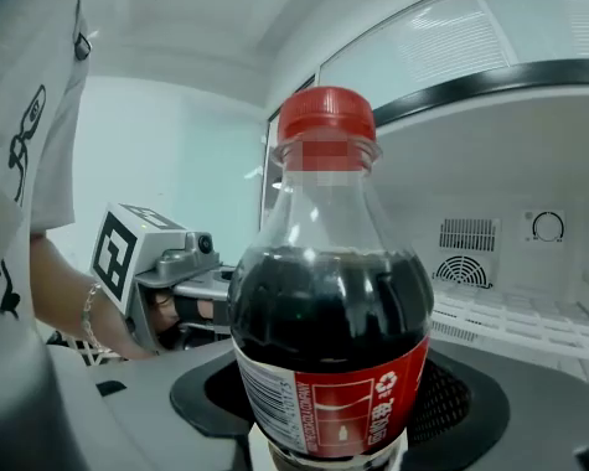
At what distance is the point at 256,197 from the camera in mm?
1928

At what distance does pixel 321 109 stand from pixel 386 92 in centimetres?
95.2

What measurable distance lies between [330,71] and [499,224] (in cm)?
140.4

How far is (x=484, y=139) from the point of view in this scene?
0.09 metres

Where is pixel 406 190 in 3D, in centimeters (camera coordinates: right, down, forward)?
(18.2, -7.8, 27.0)

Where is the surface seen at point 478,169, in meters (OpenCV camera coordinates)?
(0.191, -0.075, 0.135)

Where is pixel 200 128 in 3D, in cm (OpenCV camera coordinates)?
(-93.8, -101.5, 164.2)

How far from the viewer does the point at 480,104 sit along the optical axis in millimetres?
65

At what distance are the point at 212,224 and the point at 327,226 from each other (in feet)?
6.14

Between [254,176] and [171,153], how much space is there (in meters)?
0.82

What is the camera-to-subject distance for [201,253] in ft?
0.61

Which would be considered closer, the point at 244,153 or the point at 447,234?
the point at 447,234

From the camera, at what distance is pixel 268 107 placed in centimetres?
190.3

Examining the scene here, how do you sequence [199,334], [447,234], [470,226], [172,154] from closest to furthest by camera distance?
1. [199,334]
2. [470,226]
3. [447,234]
4. [172,154]

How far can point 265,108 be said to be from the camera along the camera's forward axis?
6.269ft

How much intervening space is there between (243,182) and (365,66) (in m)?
1.45

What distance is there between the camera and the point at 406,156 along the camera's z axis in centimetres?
16.1

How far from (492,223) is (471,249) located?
0.05 meters

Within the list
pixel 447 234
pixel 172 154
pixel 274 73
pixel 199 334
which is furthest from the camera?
pixel 274 73

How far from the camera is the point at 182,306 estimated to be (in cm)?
15.1

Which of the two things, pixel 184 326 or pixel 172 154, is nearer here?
pixel 184 326

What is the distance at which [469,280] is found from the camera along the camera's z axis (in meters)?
0.20

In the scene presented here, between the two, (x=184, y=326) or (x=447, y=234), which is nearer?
(x=184, y=326)
